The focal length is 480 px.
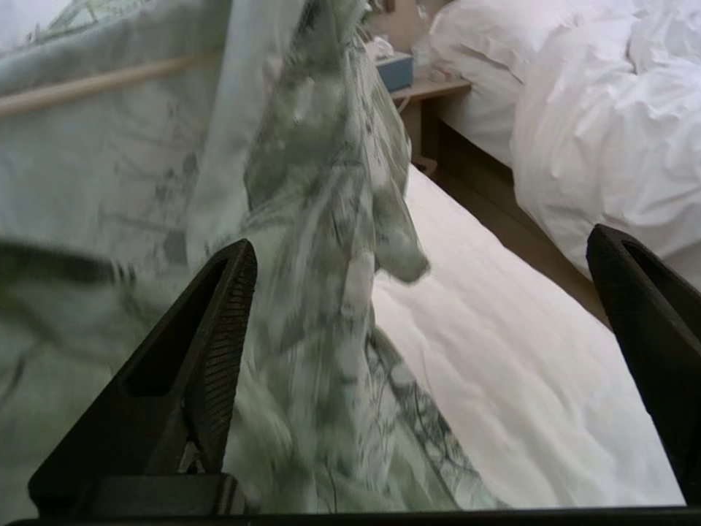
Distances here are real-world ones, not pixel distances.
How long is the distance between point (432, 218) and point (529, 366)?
328 mm

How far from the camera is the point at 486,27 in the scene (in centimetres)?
125.5

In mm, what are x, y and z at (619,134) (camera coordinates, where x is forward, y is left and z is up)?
(840, -492, 235)

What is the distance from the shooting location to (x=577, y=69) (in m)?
0.95

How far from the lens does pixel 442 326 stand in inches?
21.42

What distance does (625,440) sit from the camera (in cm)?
40.1

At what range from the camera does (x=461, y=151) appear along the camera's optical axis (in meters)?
1.63

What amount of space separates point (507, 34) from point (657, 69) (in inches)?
15.73

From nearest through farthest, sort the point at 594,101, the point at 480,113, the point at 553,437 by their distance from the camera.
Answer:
1. the point at 553,437
2. the point at 594,101
3. the point at 480,113

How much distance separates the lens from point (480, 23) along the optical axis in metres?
1.27

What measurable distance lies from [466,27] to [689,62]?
24.09 inches

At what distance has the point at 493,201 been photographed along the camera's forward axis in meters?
1.54

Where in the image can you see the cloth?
[50, 94]

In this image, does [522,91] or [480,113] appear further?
[480,113]

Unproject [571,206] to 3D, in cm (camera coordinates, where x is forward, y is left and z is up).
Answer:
(95.3, -45.5, 11.7)

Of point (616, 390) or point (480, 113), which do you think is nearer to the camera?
point (616, 390)

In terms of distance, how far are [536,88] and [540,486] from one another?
3.001 feet

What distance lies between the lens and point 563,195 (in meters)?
0.96
